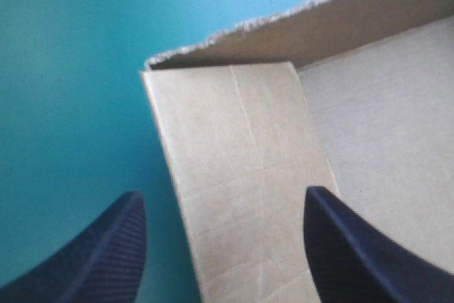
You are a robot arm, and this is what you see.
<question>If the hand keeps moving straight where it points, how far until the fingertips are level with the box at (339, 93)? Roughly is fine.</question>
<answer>about 133 mm</answer>
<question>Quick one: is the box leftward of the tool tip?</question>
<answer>no</answer>
